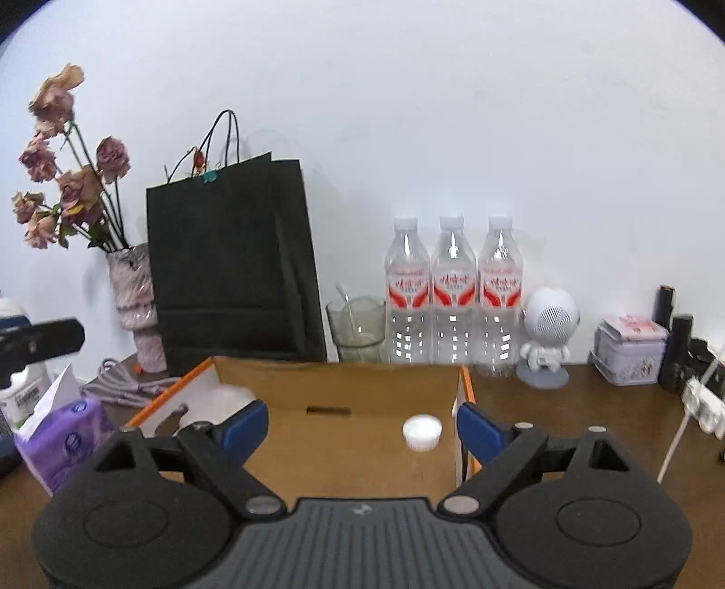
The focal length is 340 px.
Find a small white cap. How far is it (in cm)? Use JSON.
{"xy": [422, 433], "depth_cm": 33.2}
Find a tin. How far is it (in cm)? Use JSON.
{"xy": [628, 351], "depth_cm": 36.8}
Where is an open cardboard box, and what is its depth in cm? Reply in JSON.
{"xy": [345, 385], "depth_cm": 39.1}
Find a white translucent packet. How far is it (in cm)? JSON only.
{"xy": [227, 401], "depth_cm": 37.9}
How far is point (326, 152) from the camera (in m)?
0.450
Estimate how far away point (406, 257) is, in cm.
44.2
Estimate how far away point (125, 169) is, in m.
0.380
